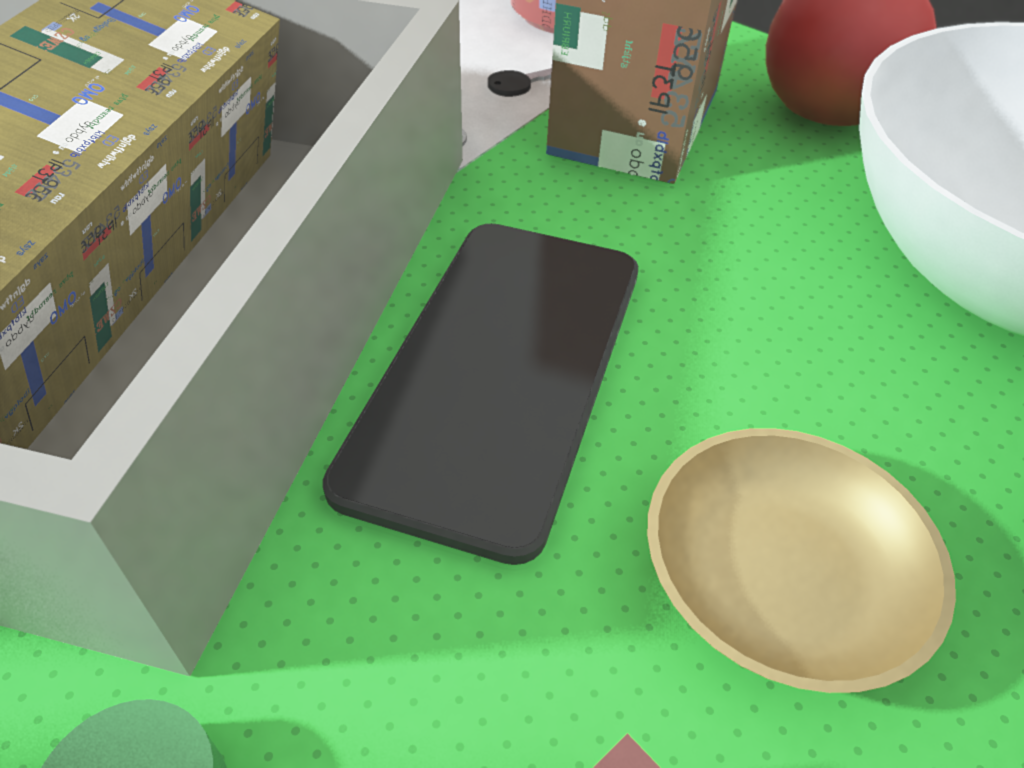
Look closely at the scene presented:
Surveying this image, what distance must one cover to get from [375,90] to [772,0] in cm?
208.7

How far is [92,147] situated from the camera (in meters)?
0.26

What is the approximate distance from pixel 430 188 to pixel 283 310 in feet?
0.45

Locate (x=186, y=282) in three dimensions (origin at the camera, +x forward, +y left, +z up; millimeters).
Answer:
(321, 128, 40)

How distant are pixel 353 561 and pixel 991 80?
1.132 feet

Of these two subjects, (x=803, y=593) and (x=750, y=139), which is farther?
(x=750, y=139)

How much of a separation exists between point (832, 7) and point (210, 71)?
0.896ft

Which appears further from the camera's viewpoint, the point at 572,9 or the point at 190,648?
the point at 572,9

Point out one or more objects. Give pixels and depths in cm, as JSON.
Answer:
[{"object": "phone", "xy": [488, 396], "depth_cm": 27.9}, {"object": "key", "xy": [514, 81], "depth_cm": 43.6}]

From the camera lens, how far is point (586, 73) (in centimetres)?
35.8

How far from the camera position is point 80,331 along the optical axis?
0.881 feet

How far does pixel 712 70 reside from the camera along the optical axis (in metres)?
0.39

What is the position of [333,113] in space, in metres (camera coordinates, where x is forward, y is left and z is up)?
(0.373, 0.082, 0.124)

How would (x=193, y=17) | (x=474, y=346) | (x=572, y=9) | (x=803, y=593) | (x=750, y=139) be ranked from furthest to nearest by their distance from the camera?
(x=750, y=139) > (x=572, y=9) > (x=193, y=17) > (x=474, y=346) > (x=803, y=593)

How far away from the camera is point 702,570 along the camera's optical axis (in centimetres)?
24.0

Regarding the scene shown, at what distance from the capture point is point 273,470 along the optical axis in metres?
0.24

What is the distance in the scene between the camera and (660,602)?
0.779 ft

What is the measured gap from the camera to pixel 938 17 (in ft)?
6.58
